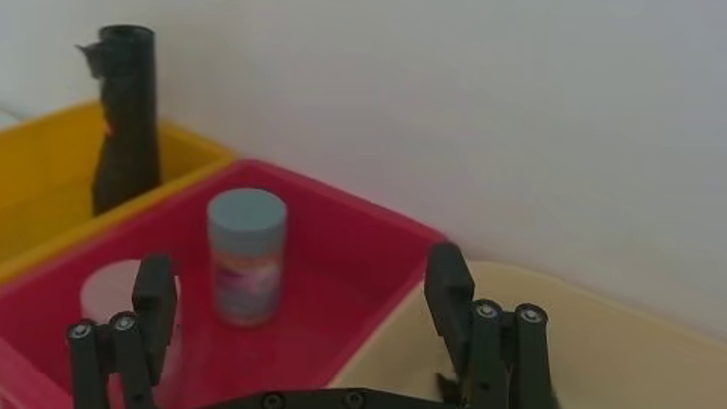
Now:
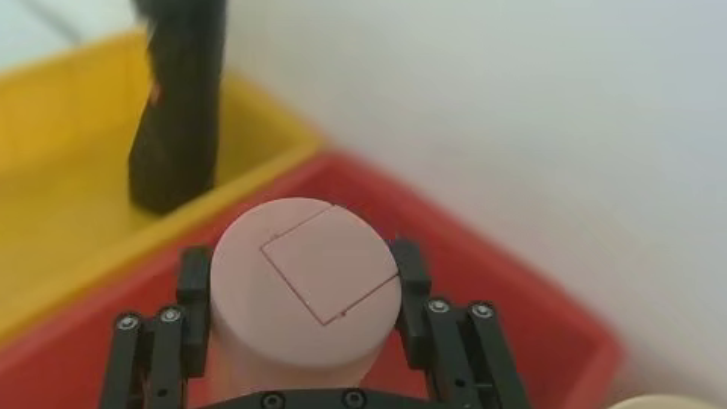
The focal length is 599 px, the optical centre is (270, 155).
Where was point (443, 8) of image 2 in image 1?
[297, 39]
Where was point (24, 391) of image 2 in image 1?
[29, 313]
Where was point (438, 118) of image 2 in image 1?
[310, 117]
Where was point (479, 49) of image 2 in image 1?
[323, 61]
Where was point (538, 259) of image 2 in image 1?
[391, 202]
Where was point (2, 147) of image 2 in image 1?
out of view
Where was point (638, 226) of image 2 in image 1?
[440, 157]
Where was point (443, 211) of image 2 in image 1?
[325, 184]
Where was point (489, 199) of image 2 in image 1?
[353, 167]
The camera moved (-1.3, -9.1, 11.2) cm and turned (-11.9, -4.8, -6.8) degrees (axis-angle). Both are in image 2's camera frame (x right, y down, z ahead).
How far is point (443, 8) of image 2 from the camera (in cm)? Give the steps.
Same point in image 1: (297, 39)
Lens distortion: small
Without the rotation = (297, 39) rotated by (11.9, 4.8, 6.8) degrees = (373, -91)
Shift in y = -91 - 8 = -99 px
Pixels from centre = -91 - 155 = -246 px
Depth = (focal length · move down - pixels from centre · move ahead) / shift = (599 · (-9.1) - (-246) · 11.2) / (-99) = (-5450.9 - (-2755.2)) / (-99) = -2695.7 / (-99) = 27.2 cm
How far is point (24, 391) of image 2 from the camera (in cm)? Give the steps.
Same point in image 1: (29, 313)
Lens distortion: small
Without the rotation = (29, 313) rotated by (11.9, 4.8, 6.8) degrees = (82, 158)
Shift in y = 158 - 391 = -233 px
Pixels from centre = 158 - 155 = 3 px
Depth = (focal length · move down - pixels from centre · move ahead) / shift = (599 · (-9.1) - 3 · 11.2) / (-233) = (-5450.9 - 33.6) / (-233) = -5484.5 / (-233) = 23.5 cm
